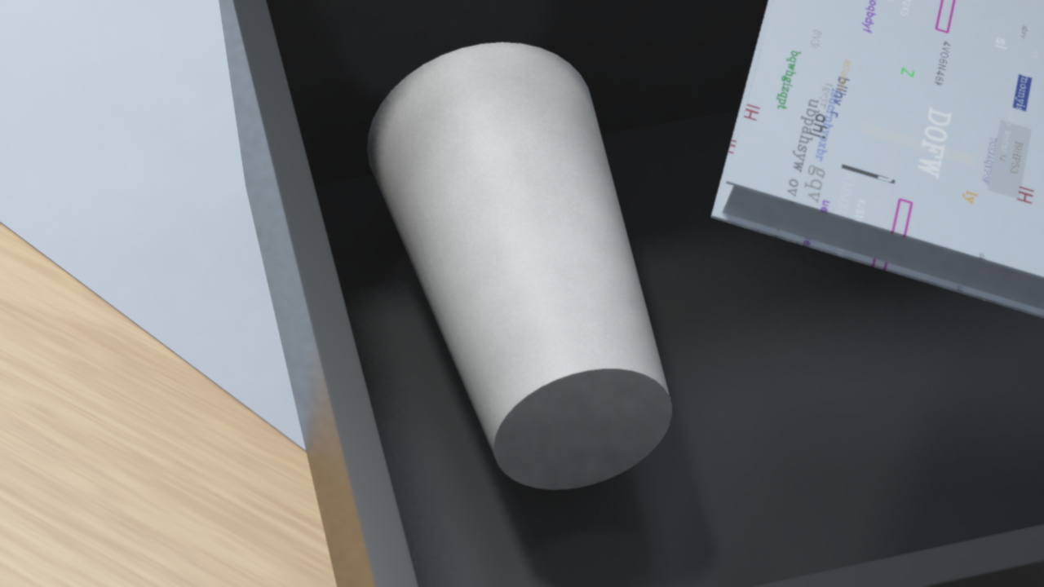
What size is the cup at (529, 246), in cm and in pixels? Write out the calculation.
Actual span ≈ 12.4 cm
Edge pixels: (447, 54), (626, 469)
Span in the image = √((626 - 447)² + (469 - 54)²) = 452 px
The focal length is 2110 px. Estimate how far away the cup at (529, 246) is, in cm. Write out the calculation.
Distance from the camera = focal length × actual span / span in the image = 2110 × 12.4 / 452 = 57.9 cm
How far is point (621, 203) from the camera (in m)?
0.625
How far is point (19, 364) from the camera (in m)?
0.589
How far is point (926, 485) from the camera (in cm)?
55.4
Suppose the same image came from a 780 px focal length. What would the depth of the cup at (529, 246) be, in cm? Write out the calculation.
Distance from the camera = focal length × actual span / span in the image = 780 × 12.4 / 452 = 21.4 cm
